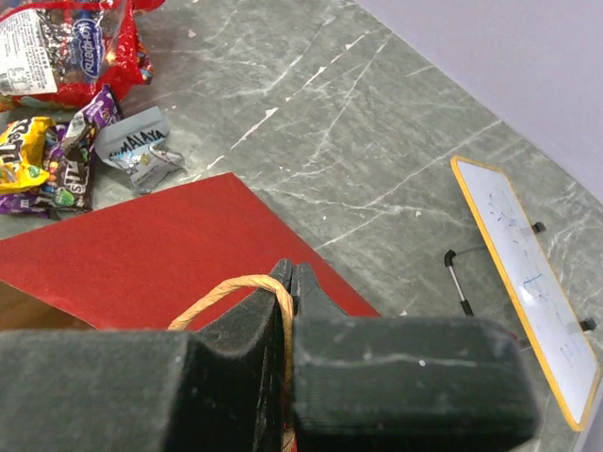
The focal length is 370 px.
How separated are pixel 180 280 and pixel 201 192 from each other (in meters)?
0.133

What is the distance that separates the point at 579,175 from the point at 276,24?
56.5 centimetres

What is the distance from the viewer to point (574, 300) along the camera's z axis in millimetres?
545

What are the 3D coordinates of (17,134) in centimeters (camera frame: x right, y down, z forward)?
(-32.4, -9.9, 40.7)

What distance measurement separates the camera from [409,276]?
1.659 ft

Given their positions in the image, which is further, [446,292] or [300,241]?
[446,292]

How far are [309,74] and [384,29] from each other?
181 millimetres

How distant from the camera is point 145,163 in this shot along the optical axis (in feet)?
1.484

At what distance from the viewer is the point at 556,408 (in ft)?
1.597

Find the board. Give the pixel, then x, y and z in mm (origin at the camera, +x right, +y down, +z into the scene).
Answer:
(527, 273), at (254, 58, 427)

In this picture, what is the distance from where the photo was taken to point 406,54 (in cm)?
63.6

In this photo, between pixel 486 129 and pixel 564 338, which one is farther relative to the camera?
pixel 486 129

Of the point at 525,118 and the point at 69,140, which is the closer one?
the point at 69,140

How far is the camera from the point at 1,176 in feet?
1.285

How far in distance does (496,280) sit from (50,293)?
1.747 ft

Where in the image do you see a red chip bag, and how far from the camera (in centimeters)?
(67, 47), 45.1 centimeters

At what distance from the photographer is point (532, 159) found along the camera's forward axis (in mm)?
616

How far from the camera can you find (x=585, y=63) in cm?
49.7

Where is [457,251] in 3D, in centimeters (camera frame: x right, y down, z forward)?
(21.4, 4.1, 53.2)
